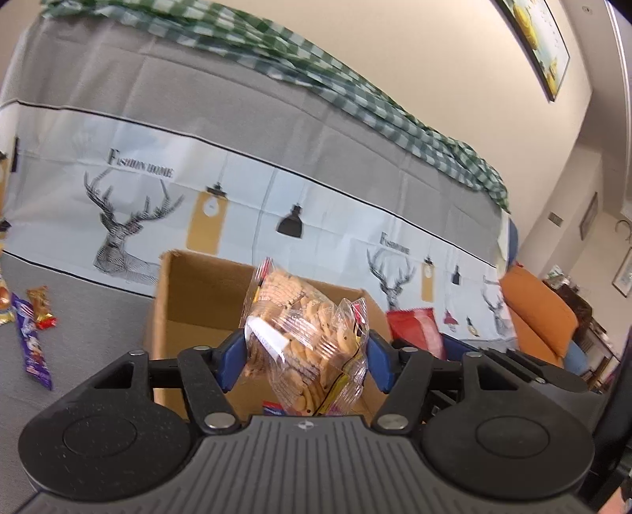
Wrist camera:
1. How far does the grey sofa seat at (x=91, y=301) lie from the point of view of this shot?
12.1 in
2. Camera distance of the orange cushion at (x=541, y=316)?
37.5 in
3. Length of the straight line joining the grey sofa seat at (x=91, y=301) and the orange cushion at (x=541, y=316)?
57.3 in
